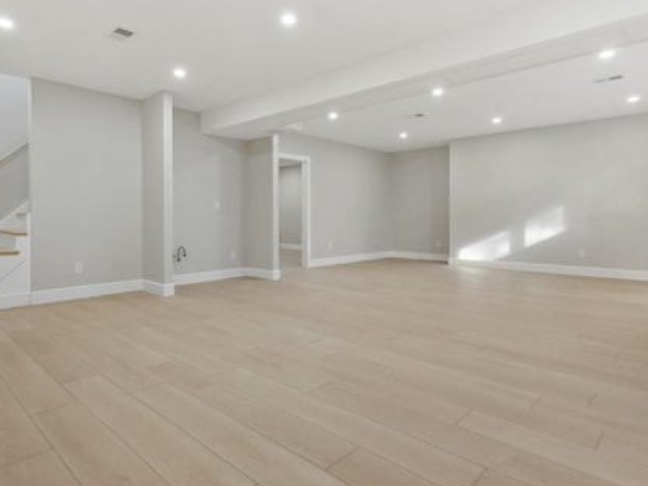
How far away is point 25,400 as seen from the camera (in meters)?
1.97

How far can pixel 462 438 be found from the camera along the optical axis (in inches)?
71.1

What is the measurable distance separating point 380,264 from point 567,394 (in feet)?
19.3

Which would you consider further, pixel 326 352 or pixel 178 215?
pixel 178 215

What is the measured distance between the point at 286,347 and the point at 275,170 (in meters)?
3.72

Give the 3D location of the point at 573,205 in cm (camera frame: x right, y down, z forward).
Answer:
(411, -66, 701)

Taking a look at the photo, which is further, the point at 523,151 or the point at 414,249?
the point at 414,249

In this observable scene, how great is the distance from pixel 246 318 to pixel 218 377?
4.48 feet

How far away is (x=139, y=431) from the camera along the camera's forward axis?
174cm

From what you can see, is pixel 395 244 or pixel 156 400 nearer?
pixel 156 400

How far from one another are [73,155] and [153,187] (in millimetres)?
971

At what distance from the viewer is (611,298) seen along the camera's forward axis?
5.03 meters

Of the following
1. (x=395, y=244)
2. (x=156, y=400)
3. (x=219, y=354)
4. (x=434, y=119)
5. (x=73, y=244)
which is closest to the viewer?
(x=156, y=400)

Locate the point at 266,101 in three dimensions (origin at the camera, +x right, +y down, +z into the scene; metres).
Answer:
(-0.76, -1.83, 4.87)

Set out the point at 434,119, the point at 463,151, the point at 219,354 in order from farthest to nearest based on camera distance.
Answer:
the point at 463,151 > the point at 434,119 > the point at 219,354

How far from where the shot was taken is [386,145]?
28.4 feet

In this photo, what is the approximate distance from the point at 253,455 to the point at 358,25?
314 cm

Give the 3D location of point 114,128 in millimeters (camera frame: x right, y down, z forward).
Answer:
(-2669, -1459, 4664)

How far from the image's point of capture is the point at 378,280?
6208 mm

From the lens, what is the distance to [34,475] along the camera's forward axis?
1.40 meters

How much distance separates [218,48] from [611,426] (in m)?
3.81

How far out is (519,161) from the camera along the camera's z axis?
7.46 meters

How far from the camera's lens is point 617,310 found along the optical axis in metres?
4.36
